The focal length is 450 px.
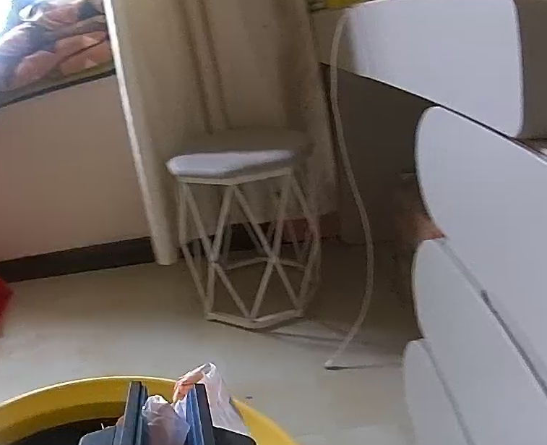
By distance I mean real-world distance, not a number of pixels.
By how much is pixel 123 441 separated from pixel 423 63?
22.79 inches

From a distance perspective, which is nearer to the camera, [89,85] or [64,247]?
[89,85]

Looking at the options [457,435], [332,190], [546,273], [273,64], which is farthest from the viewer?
[332,190]

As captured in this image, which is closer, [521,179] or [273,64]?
[521,179]

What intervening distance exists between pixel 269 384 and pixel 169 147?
2.076 feet

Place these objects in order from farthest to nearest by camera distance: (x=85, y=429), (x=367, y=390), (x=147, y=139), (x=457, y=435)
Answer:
(x=147, y=139), (x=367, y=390), (x=457, y=435), (x=85, y=429)

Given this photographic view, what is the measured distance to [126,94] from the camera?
100.5 cm

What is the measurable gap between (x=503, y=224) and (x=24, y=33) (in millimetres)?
1340

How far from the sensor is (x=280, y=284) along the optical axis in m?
1.21

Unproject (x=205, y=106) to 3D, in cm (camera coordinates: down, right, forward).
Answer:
(-32.2, -17.5, 118.7)

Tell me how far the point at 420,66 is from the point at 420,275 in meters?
0.32

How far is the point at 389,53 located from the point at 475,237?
32.2 centimetres

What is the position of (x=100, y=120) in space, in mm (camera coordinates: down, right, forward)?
(-320, -505, 1243)

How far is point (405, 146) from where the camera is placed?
1267 millimetres

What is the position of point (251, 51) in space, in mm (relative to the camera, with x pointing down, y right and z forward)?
(-459, -41, 1137)

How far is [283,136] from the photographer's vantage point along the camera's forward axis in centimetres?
109.0

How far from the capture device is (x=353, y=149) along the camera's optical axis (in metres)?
1.27

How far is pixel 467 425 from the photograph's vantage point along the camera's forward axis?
0.51 m

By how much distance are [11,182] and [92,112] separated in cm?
38.2

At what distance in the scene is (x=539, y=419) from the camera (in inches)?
13.32

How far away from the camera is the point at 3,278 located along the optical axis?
142.1cm

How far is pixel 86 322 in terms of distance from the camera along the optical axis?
1.19 metres
